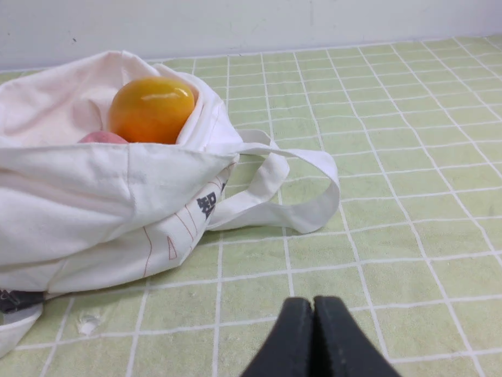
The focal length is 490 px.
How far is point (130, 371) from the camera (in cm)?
27.6
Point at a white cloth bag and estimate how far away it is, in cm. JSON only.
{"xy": [73, 213], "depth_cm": 27.8}
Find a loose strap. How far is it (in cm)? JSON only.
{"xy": [286, 191], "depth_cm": 42.0}
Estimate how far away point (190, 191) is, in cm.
31.7
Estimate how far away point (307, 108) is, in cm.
56.6
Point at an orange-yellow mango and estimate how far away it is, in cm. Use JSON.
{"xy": [151, 109], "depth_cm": 36.0}
